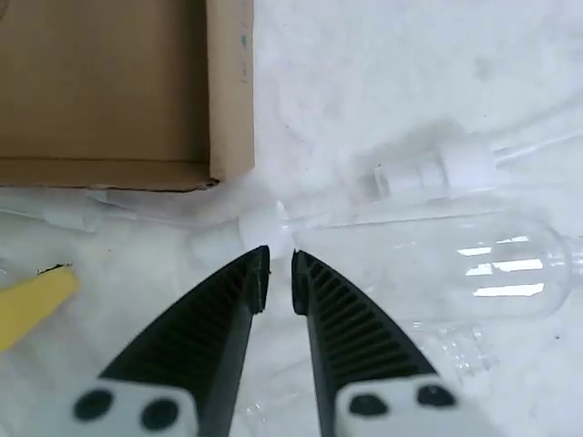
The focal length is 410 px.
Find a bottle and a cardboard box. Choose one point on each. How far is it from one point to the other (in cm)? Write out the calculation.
Bottle: at (478, 268), depth ≈ 18.6 cm
Cardboard box: at (126, 93), depth ≈ 17.9 cm
Gap across the image ≈ 17.4 cm
Depth gap = 18.6 - 17.9 = 0.7 cm
Straight-line distance = √(gap across the image² + depth gap²) = √(17.4² + 0.7²) = 17.4 cm
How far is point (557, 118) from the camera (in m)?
0.17
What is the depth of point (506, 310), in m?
0.19
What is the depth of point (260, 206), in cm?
18.9
